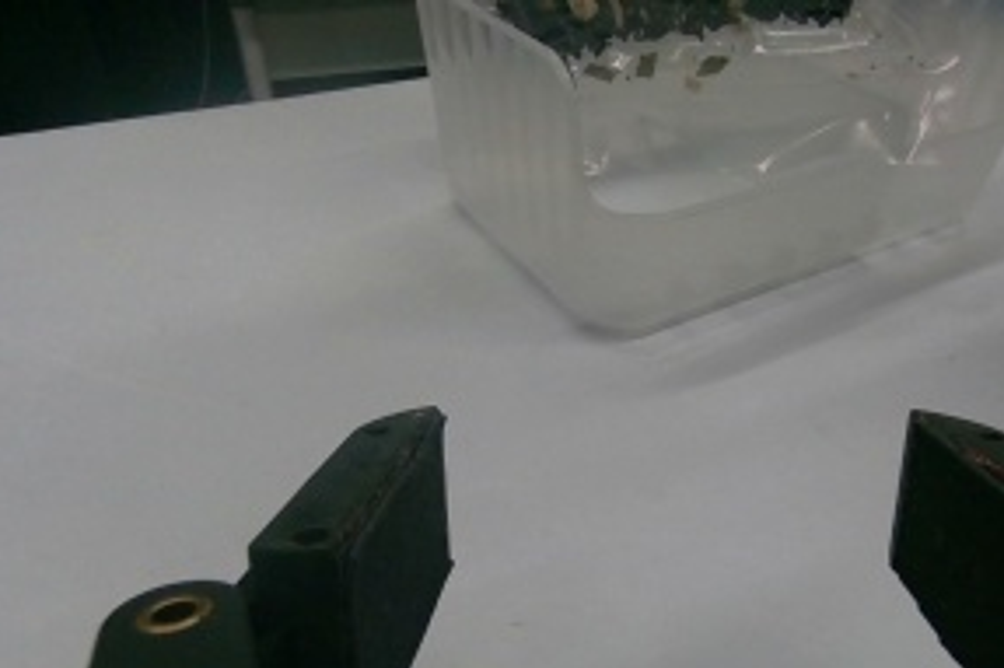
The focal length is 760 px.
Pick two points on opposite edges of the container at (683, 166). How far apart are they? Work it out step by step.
Real size ≈ 23.2 cm
Opposite edges: (446, 166), (991, 166)
Size in pixels = 991 - 446 = 545 px
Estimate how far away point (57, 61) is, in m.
1.325
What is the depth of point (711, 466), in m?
0.230
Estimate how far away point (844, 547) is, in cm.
21.2
